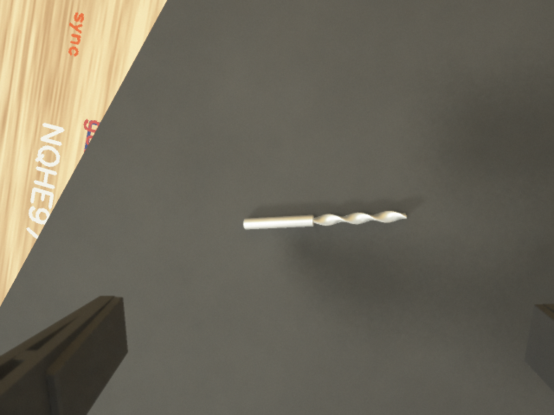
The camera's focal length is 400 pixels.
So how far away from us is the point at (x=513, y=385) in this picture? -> Maybe 19.7 centimetres.
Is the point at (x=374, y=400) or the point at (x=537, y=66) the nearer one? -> Closer: the point at (x=537, y=66)
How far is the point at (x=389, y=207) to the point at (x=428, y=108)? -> ~5.1 centimetres
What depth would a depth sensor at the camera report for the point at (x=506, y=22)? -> 18.1 centimetres from the camera.
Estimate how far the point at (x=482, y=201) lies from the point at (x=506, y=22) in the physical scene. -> 8.2 centimetres
